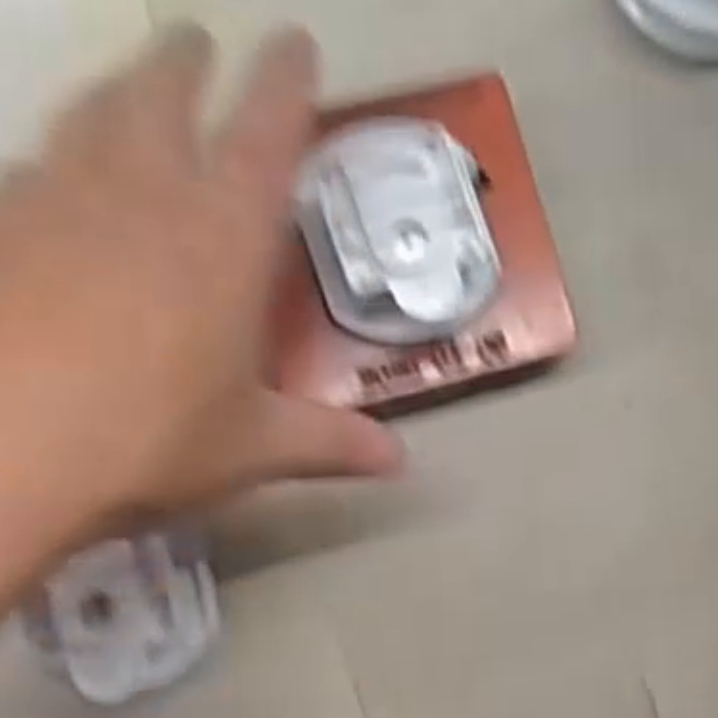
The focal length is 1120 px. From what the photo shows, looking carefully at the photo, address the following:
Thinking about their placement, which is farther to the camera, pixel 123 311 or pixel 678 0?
pixel 678 0

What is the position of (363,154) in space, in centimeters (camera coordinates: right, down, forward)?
(0.3, -6.1, 35.4)

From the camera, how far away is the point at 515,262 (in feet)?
1.230

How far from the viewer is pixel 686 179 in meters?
0.414

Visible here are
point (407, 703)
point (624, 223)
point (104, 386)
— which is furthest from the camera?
point (624, 223)

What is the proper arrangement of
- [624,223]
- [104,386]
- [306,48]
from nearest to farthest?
[104,386]
[306,48]
[624,223]

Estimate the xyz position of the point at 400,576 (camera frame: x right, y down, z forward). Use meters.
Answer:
(0.014, 0.075, 0.379)

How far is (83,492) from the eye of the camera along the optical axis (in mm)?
240

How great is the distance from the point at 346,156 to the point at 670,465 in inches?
6.14

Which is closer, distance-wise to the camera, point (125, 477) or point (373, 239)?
point (125, 477)

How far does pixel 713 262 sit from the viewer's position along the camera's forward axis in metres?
0.407

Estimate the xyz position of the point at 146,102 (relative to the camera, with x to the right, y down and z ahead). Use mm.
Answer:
(-55, -66, 316)

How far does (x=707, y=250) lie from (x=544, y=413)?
87mm

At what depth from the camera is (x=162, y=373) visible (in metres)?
0.255

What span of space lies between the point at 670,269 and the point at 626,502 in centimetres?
8.8

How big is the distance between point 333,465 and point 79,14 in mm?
206

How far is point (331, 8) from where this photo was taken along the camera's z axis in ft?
1.419

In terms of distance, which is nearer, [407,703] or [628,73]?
[407,703]

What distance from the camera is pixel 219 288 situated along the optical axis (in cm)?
26.9

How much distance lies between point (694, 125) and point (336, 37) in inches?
5.35

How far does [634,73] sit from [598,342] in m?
0.103

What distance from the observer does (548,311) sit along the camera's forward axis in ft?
1.218

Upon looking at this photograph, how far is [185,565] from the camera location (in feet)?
1.156
